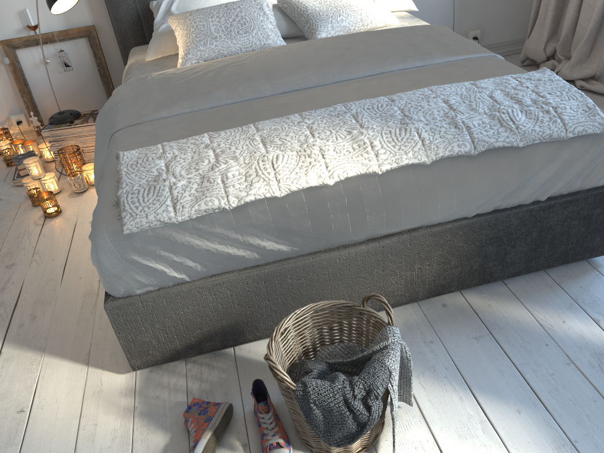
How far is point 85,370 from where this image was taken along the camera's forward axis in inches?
66.5

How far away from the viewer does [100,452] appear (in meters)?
1.43

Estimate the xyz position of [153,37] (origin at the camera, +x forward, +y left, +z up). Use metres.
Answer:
(2.65, 0.75, 1.01)

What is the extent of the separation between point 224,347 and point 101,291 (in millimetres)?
664

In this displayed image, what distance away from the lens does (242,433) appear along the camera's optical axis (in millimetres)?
1432

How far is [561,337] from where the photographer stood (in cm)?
158

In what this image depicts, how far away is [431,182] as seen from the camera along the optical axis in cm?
146

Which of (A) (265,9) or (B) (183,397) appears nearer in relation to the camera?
(B) (183,397)

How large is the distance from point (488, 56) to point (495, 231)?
868 millimetres

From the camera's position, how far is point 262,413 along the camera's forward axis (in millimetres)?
1370

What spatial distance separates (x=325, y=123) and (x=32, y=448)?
125cm

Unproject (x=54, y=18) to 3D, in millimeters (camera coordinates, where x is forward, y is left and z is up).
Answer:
(2972, 1406, 1236)

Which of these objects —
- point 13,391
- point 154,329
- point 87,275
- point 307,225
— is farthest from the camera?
point 87,275

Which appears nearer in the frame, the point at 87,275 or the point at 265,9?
the point at 87,275

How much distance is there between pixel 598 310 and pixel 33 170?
2539 millimetres

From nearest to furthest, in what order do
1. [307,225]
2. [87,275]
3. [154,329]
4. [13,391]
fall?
[307,225] → [154,329] → [13,391] → [87,275]

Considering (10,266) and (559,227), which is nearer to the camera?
(559,227)

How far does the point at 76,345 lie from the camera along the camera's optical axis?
5.85ft

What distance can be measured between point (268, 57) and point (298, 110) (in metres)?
0.48

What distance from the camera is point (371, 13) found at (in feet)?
8.43

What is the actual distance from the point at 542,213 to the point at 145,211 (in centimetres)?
119

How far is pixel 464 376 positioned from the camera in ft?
4.93

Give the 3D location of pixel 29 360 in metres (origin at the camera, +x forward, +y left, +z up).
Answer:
(1.75, 0.91, -0.42)
